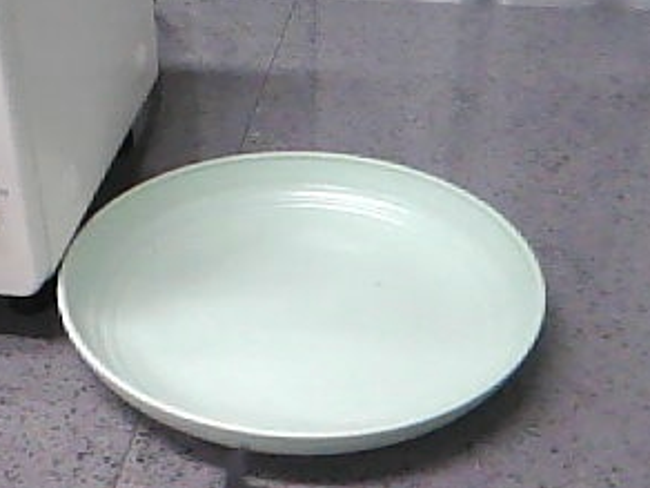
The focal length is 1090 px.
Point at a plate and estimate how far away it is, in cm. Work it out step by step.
Location: (274, 301)
Endpoints: (61, 303), (544, 303)
Size in the image = 544 - 61 = 483 px
Actual size ≈ 18.9 cm
Distance from the camera = focal length × actual size / size in the image = 1090 × 18.9 / 483 = 42.7 cm
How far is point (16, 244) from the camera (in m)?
0.426
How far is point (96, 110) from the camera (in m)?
0.484
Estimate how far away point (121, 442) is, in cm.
41.0
